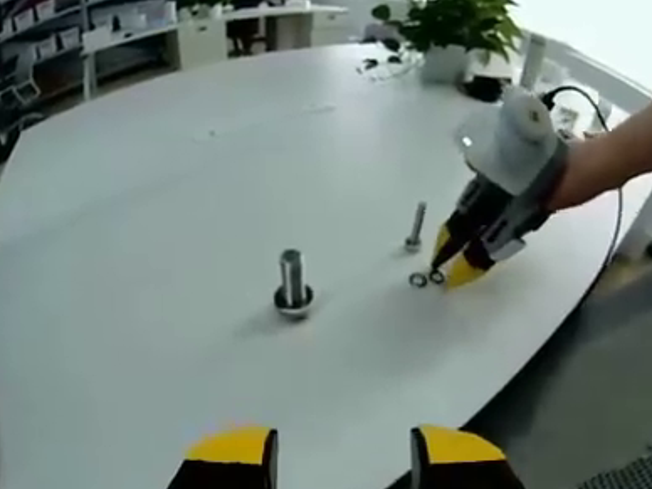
Measured from the camera, the closer of the potted plant at x=454, y=22 and the stud at x=293, y=278 is the stud.
In this photo, of the bolt at x=415, y=224 and pixel x=583, y=26, the more distant one is pixel x=583, y=26.
Pixel x=175, y=271 appears at a camera distance of 0.363 meters.
For pixel x=175, y=24 versus pixel x=328, y=412, the deeper object is pixel x=175, y=24.
Seen from the camera, pixel x=402, y=215 lies at a depth of 0.443 meters.
From the lens, pixel x=192, y=239 is about 0.402 meters away.
Pixel x=597, y=273 is at a depth of 0.378 meters.
